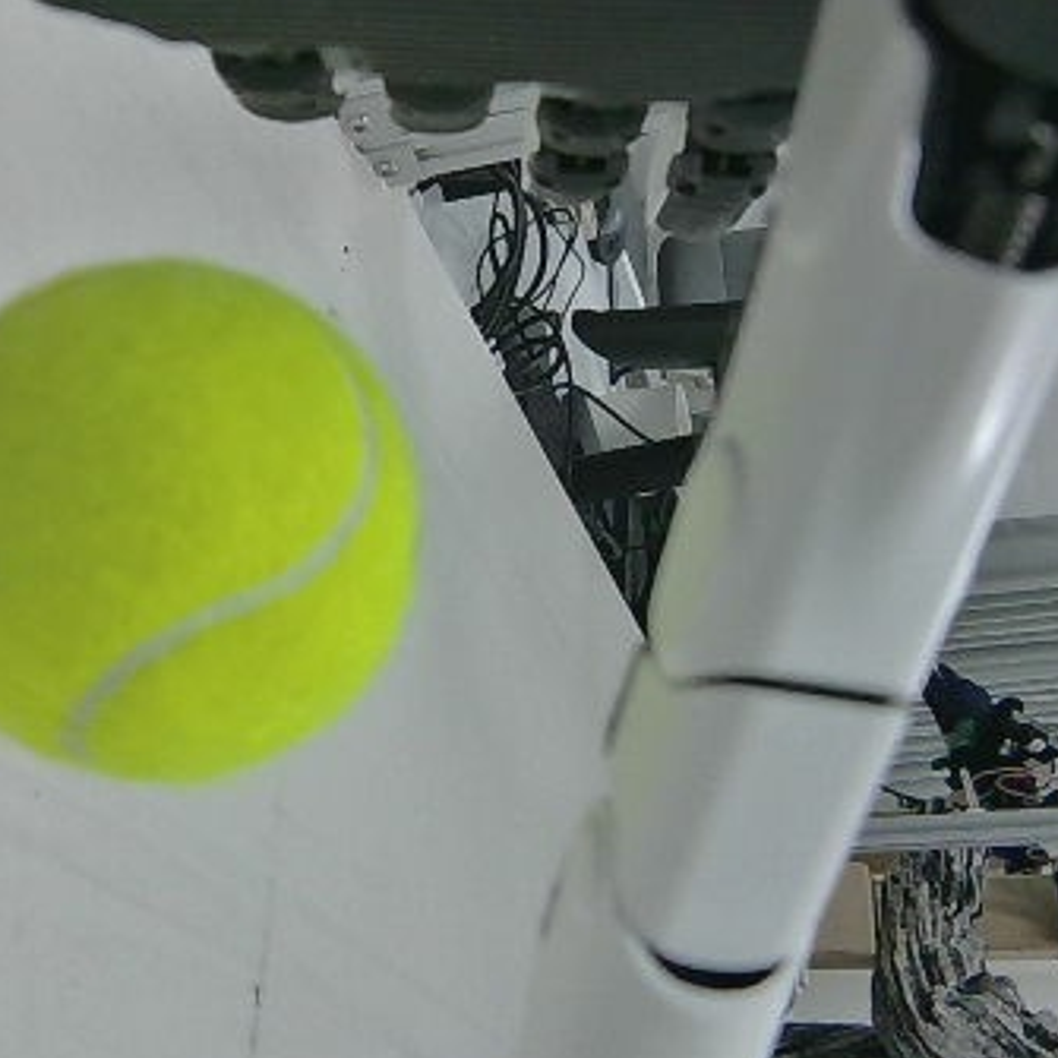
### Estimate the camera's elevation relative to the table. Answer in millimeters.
~228 mm.

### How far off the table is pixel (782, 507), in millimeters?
~220 mm.

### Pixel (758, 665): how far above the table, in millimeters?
~217 mm.

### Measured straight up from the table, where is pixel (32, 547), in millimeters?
~141 mm.

